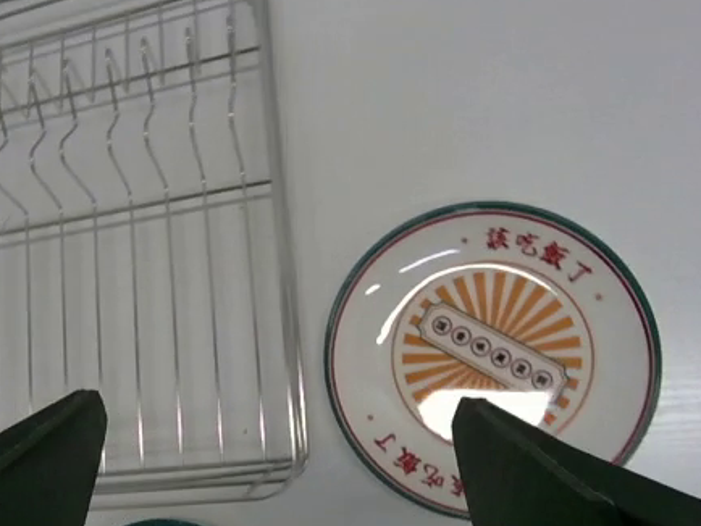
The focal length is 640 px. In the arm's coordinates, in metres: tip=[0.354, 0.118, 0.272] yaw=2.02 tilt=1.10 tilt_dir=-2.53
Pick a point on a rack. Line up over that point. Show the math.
Rack: pixel (96, 223)
Spot straight below the gripper: (408, 444)
Offset right in the image ≈ -0.233 m
Offset up in the image ≈ 0.173 m
Image right, in the arm's axes = (cos(yaw), sin(yaw)) = (cos(2.02), sin(2.02)) = (-0.434, 0.901)
Image up, in the arm's axes = (-sin(yaw), cos(yaw)) = (-0.901, -0.434)
Move = offset right × image right + offset up × image up = -0.233 × (-0.434, 0.901) + 0.173 × (-0.901, -0.434) = (-0.055, -0.285) m
Target = tip + move = (0.354, 0.118) + (-0.055, -0.285) = (0.299, -0.167) m
Distance to move = √((-0.055)² + (-0.285)²) = 0.290 m
Lined up before moving (within 0.02 m)? 0.290 ≥ 0.02, so no
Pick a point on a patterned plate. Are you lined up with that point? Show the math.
Patterned plate: pixel (496, 302)
Spot straight below the gripper: (408, 444)
Offset right in the image ≈ 0.062 m
Offset up in the image ≈ 0.089 m
Image right, in the arm's axes = (cos(yaw), sin(yaw)) = (cos(2.02), sin(2.02)) = (-0.434, 0.901)
Image up, in the arm's axes = (-sin(yaw), cos(yaw)) = (-0.901, -0.434)
Move = offset right × image right + offset up × image up = 0.062 × (-0.434, 0.901) + 0.089 × (-0.901, -0.434) = (-0.107, 0.017) m
Target = tip + move = (0.354, 0.118) + (-0.107, 0.017) = (0.247, 0.135) m
Distance to move = √((-0.107)² + 0.017²) = 0.108 m
Lined up (within 0.02 m)? 0.108 ≥ 0.02, so no
